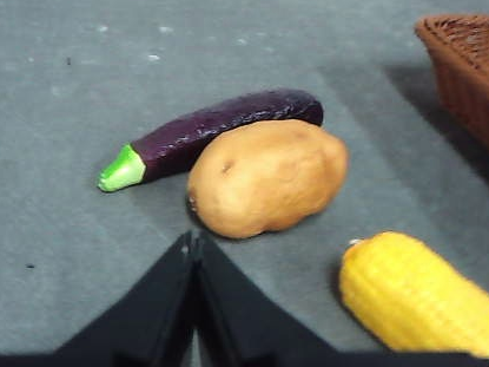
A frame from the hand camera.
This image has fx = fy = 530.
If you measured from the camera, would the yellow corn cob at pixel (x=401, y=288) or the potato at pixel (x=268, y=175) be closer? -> the yellow corn cob
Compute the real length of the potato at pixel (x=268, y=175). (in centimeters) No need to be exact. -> 9 centimeters
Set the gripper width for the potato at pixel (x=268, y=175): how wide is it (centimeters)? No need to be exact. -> 6 centimeters
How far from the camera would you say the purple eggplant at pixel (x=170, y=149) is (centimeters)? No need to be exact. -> 33 centimeters
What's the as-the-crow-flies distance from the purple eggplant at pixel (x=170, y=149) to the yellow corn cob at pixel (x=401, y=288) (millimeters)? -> 156 millimeters
